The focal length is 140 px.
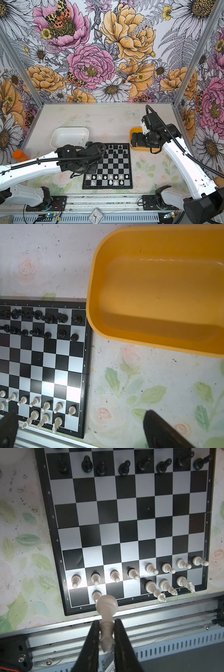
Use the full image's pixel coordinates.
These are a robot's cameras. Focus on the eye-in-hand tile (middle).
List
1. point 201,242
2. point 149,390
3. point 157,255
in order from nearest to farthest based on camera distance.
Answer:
point 201,242 < point 157,255 < point 149,390

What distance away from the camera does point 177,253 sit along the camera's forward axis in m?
0.27

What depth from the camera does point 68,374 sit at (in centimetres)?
28.6

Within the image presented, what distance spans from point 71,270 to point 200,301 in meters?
0.25

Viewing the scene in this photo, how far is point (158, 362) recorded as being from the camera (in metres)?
0.29

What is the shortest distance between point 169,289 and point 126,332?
10.6 cm

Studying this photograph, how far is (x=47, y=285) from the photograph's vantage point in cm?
29.5

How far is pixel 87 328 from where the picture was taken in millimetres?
280

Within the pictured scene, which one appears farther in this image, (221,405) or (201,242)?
(221,405)

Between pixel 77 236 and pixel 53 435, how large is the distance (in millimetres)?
446

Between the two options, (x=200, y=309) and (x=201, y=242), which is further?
(x=200, y=309)

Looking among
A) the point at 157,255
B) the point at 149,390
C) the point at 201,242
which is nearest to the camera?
the point at 201,242

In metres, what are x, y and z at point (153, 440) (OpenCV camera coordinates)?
(0.023, 0.059, 0.086)

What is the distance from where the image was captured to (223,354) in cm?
22.8

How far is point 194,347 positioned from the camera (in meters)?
0.25

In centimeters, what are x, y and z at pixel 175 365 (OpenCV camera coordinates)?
(11.7, 5.4, 29.5)

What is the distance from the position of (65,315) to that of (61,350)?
7.3cm

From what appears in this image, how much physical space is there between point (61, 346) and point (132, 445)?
0.861ft

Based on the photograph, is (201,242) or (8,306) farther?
(8,306)

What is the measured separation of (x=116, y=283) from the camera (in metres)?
0.29

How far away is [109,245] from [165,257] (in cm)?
10.6

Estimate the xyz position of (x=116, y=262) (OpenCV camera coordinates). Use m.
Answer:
(0.005, -0.138, 0.284)
